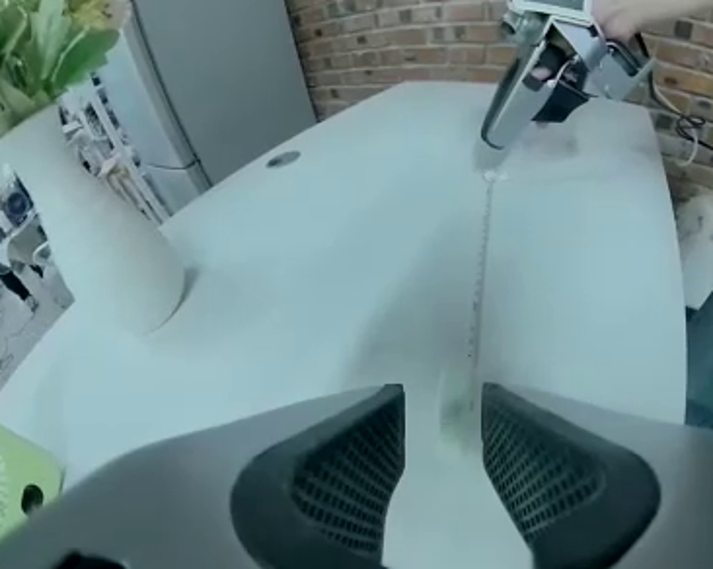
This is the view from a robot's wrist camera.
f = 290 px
**is the tape at (482, 264) closer than 300 millimetres to the camera
Return a boolean.**
true

**Kindly provide the distance between the spot at pixel (466, 162) and the tape at (482, 264).**
175 millimetres

**Which one is farther, camera-wise: the spot at pixel (400, 121) or the spot at pixel (466, 162)?**
the spot at pixel (400, 121)

**What's the z-distance of the spot at pixel (262, 207) from the camera?**
377 millimetres

**Taking 110 millimetres as the threshold, is the spot at pixel (468, 301) beyond it from the camera? Return a boolean.**
true

**What's the depth of the spot at pixel (226, 76) in this frame?**
766 millimetres

**Of the two, the spot at pixel (343, 193) and the spot at pixel (343, 328), which one is farther back?**
the spot at pixel (343, 193)

**If I drew a straight line from the spot at pixel (262, 207) to the spot at pixel (468, 301), how long would it be?**
288 millimetres

